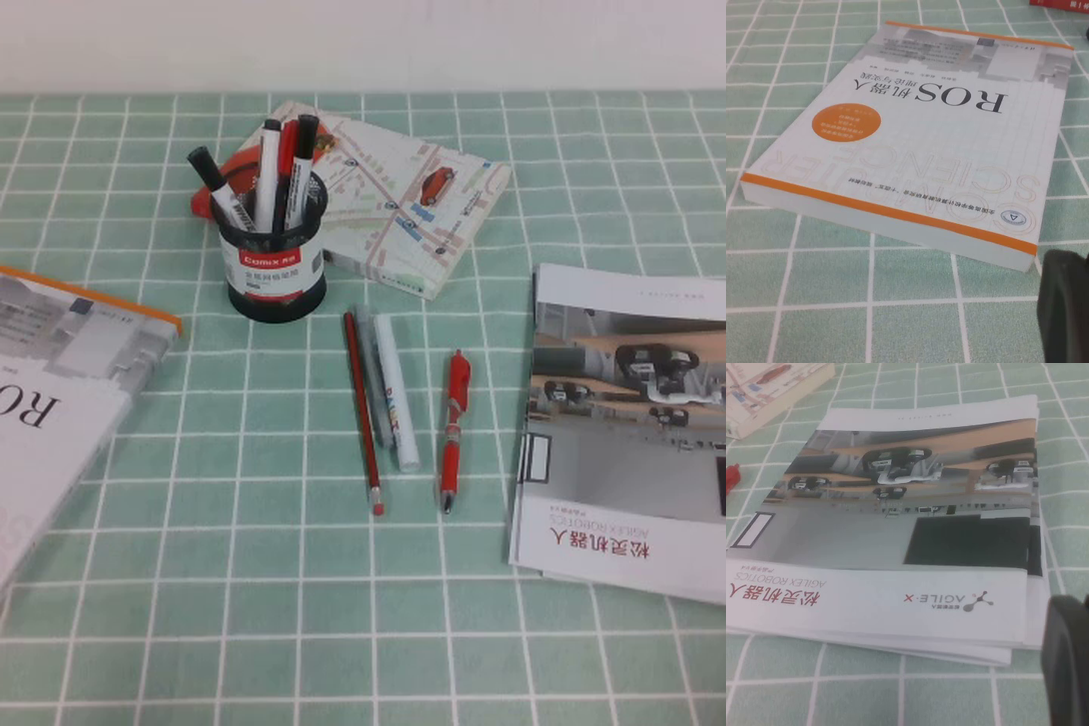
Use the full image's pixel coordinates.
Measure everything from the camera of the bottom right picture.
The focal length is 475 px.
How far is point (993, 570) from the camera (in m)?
0.29
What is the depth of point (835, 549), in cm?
33.1
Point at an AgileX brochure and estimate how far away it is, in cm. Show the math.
Position in the image: (912, 529)
Edges: (730, 547), (1040, 528)
Apparent size = √((1040 − 730)² + (547 − 528)²) = 311 px
Actual size ≈ 21.8 cm
Depth = focal length × actual size / apparent size = 475 × 21.8 / 311 = 33.3 cm
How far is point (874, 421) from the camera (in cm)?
47.7
